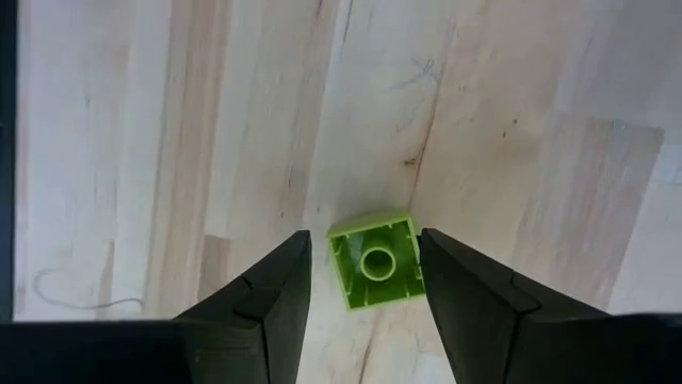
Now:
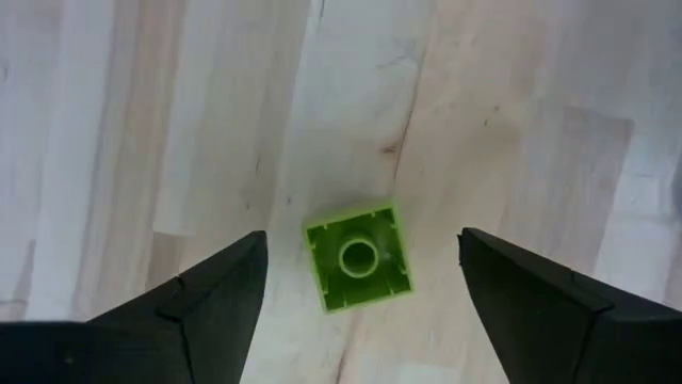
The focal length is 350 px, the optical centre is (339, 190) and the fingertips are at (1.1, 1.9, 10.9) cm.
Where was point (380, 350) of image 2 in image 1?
[401, 343]
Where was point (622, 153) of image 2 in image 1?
[651, 160]
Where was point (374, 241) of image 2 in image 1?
[392, 249]
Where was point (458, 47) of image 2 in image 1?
[476, 63]
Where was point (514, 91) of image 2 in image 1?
[533, 104]
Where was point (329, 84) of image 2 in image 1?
[354, 103]
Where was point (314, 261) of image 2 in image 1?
[338, 266]
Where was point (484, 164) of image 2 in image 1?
[502, 174]
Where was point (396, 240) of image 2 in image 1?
[412, 249]
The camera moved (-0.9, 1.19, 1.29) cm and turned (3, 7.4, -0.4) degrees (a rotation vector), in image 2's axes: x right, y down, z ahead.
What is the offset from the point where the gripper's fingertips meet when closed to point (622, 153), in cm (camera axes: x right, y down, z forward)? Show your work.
Same point in image 1: (651, 160)
Lens distortion: small
Corrected for the turn = (651, 160) rotated by (-3, -7.4, 0.4) degrees = (577, 182)
Shift in x = 577 - 622 = -45 px
Pixels from centre = 577 - 339 = 238 px
Depth = (focal length × move right - pixels from centre × move ahead) / shift = (350 × (-0.9) - 238 × 1.29) / (-45) = (-315 - 307.02) / (-45) = -622.02 / (-45) = 13.8 cm
Right of the camera = (x - centre x) × depth / focal length = (622 - 339) × 13.8 / 350 = 11.2 cm
Down from the camera = (y - centre y) × depth / focal length = (153 - 190) × 13.8 / 350 = -1.5 cm
Offset = (right, down, depth) - fingertips = (11.2, -1.5, 13.8) - (1.1, 1.9, 10.9) = (10.1, -3.4, 2.9) cm
Between the fingers? no
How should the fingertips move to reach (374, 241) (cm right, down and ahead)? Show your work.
Same point in image 1: (392, 249)
Lens distortion: small
Corrected for the turn = (392, 249) rotated by (-3, -7.4, 0.4) degrees = (346, 268)
Shift in x = 346 - 374 = -28 px
Pixels from centre = 346 - 339 = 7 px
Depth = (focal length × move right - pixels from centre × move ahead) / shift = (350 × (-0.9) - 7 × 1.29) / (-28) = (-315 - 9.03) / (-28) = -324.03 / (-28) = 11.6 cm
Right of the camera = (x - centre x) × depth / focal length = (374 - 339) × 11.6 / 350 = 1.2 cm
Down from the camera = (y - centre y) × depth / focal length = (241 - 190) × 11.6 / 350 = 1.7 cm
Offset = (right, down, depth) - fingertips = (1.2, 1.7, 11.6) - (1.1, 1.9, 10.9) = (0.1, -0.2, 0.7) cm
Between the fingers? maybe
